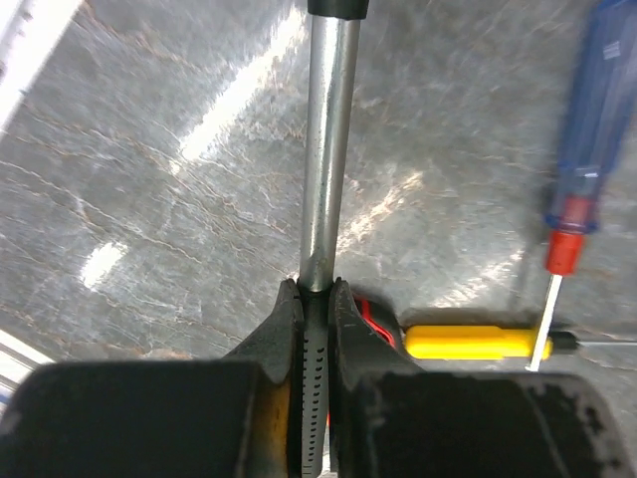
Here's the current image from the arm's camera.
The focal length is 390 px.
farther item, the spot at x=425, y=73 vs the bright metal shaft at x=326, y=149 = spot at x=425, y=73
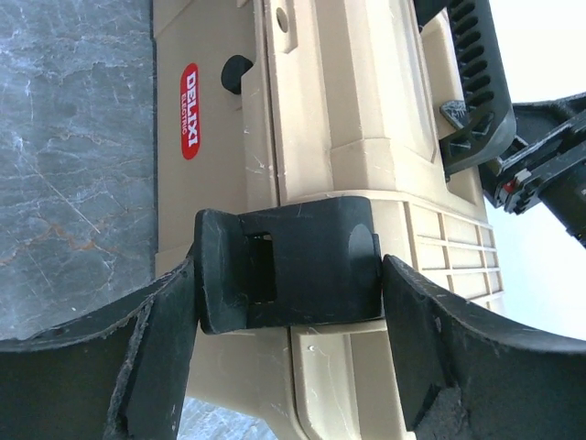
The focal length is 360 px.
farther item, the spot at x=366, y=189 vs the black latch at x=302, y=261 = spot at x=366, y=189
